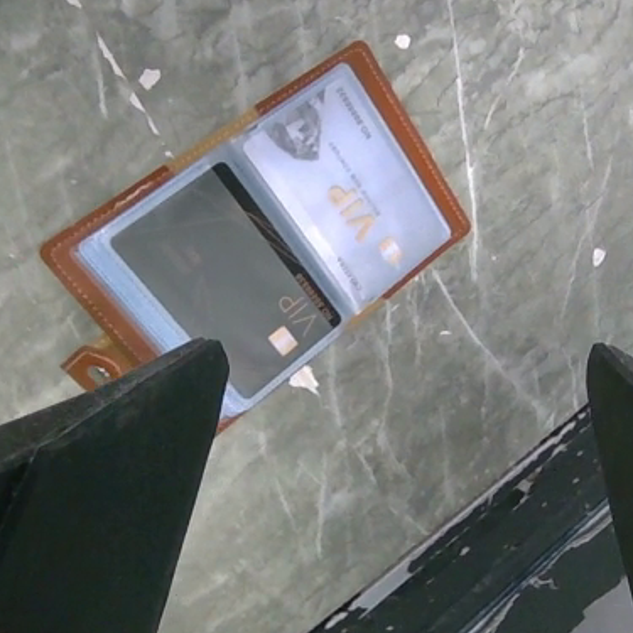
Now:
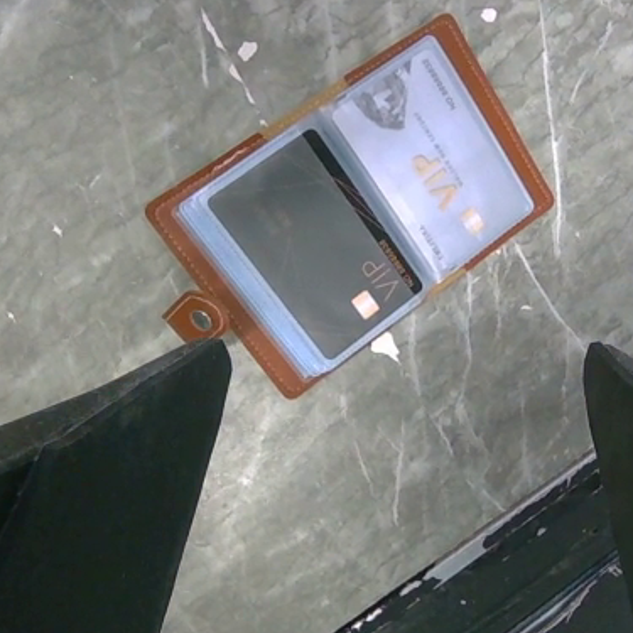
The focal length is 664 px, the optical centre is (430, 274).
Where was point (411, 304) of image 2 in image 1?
[330, 337]
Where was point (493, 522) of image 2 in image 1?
[417, 546]
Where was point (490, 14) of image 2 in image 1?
[404, 40]
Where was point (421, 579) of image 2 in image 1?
[346, 610]
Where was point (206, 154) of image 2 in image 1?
[107, 189]
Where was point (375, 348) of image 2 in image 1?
[294, 382]
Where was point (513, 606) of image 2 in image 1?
[439, 627]
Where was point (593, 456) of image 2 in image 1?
[513, 473]
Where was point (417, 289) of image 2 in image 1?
[336, 322]
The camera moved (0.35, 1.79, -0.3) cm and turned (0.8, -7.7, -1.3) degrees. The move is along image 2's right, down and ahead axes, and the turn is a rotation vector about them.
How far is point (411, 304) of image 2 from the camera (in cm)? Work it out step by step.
Same point in image 1: (330, 337)
Lens distortion: small
Without the rotation = (330, 337) rotated by (-0.8, 7.7, 1.3) degrees = (418, 344)
Disparity in y = 344 - 304 = 40 px
Pixels from centre = 344 - 274 = 70 px
Depth = (focal length * move down - pixels from centre * move ahead) / disparity = (664 * 1.79 - 70 * (-0.3)) / 40 = (1188.56 - (-21)) / 40 = 1209.56 / 40 = 30.2 cm
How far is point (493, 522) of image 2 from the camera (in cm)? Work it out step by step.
Same point in image 1: (417, 546)
Lens distortion: small
Without the rotation = (417, 546) rotated by (-0.8, 7.7, 1.3) degrees = (500, 559)
Disparity in y = 559 - 522 = 37 px
Pixels from centre = 559 - 274 = 285 px
Depth = (focal length * move down - pixels from centre * move ahead) / disparity = (664 * 1.79 - 285 * (-0.3)) / 37 = (1188.56 - (-85.5)) / 37 = 1274.06 / 37 = 34.4 cm
